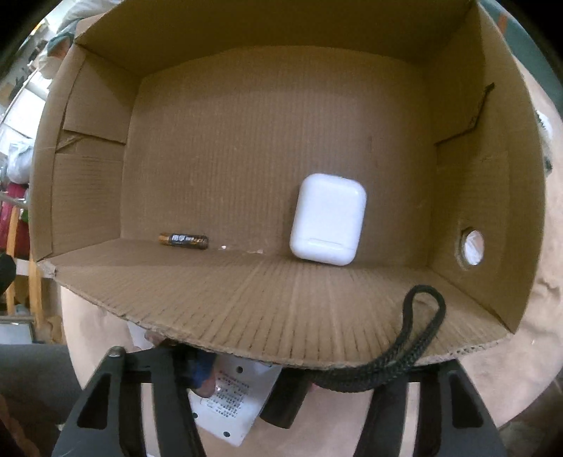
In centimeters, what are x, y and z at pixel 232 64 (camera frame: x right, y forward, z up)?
(-3.9, 13.0, 14.9)

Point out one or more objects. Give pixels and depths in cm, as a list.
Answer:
- white adapter (232, 401): 9.9 cm
- cardboard box (281, 309): 8.2 cm

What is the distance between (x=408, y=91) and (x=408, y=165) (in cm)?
6.5

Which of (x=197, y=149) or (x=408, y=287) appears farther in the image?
(x=197, y=149)

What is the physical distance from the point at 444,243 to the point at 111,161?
0.910ft

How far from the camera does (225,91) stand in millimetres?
136

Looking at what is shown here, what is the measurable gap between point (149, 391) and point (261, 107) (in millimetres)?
260

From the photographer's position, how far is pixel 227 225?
5.98 inches

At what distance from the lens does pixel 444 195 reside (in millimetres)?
114

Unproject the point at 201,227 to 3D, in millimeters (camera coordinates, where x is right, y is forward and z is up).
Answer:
(-59, 156, 12)

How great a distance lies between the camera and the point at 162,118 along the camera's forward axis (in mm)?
147

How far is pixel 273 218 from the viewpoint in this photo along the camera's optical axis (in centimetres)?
14.6

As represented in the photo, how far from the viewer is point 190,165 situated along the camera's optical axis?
5.92 inches

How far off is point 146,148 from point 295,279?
171mm

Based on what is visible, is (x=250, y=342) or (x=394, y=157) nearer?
(x=250, y=342)

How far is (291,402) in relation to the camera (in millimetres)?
90

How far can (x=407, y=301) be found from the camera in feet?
0.237

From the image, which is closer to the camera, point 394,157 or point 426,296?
point 426,296
